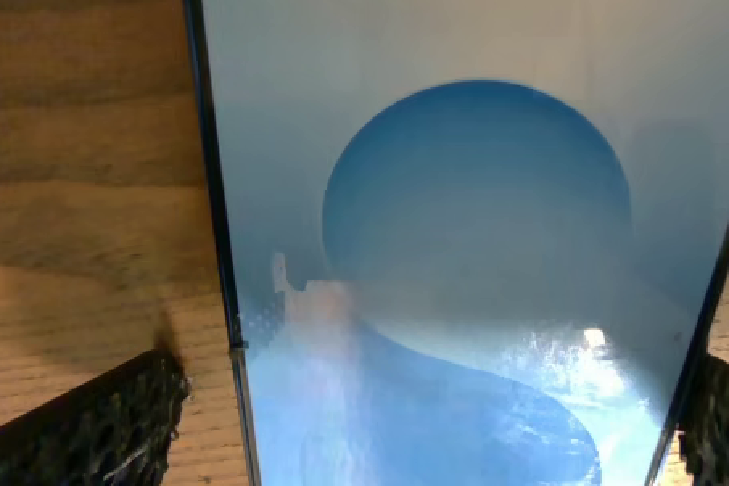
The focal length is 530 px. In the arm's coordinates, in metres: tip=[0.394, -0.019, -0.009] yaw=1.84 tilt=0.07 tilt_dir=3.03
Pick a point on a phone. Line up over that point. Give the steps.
Phone: at (491, 74)
Spot straight below the gripper: (428, 381)
Gap right in the picture ≈ 0.008 m
Gap up in the picture ≈ 0.056 m
Picture right, in the arm's axes = (cos(yaw), sin(yaw)) = (cos(1.84), sin(1.84)) = (-0.266, 0.964)
Picture up, in the arm's axes = (-sin(yaw), cos(yaw)) = (-0.964, -0.266)
Move = gap right × picture right + gap up × picture up = 0.008 × (-0.266, 0.964) + 0.056 × (-0.964, -0.266) = (-0.056, -0.007) m
Target = tip + move = (0.394, -0.019) + (-0.056, -0.007) = (0.338, -0.026) m
Length of the move = √((-0.056)² + (-0.007)²) = 0.056 m
Lined up before moving (within 0.02 m)? 0.056 ≥ 0.02, so no
